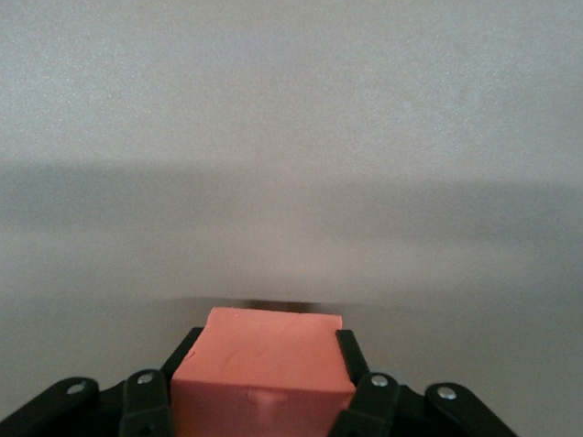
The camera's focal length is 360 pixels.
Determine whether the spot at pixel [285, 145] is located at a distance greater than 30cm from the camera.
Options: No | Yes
No
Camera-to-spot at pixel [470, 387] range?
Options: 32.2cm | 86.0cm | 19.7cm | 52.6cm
19.7cm
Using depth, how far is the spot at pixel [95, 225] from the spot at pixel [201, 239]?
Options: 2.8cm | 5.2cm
5.2cm
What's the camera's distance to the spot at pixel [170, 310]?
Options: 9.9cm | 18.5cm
18.5cm
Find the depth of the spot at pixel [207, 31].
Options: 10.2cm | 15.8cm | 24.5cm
15.8cm
